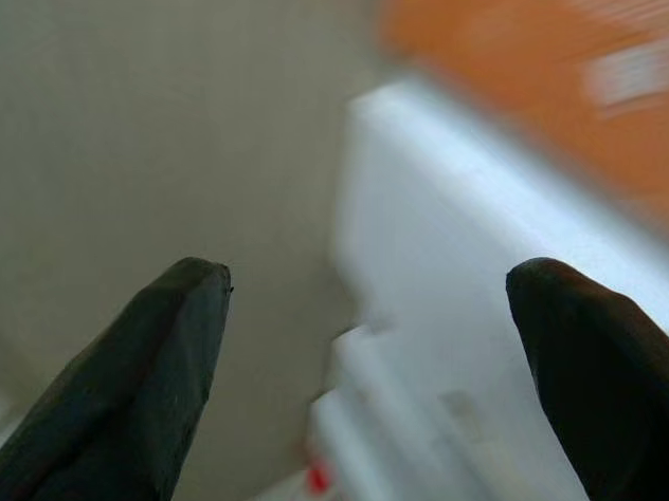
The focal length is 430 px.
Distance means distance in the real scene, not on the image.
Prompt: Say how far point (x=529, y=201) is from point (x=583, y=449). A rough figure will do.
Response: About 11 centimeters.

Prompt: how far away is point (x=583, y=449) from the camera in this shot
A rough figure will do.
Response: About 8 centimeters.

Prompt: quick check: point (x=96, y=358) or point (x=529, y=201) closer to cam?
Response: I'd say point (x=96, y=358).

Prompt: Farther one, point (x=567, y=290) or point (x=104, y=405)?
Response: point (x=567, y=290)

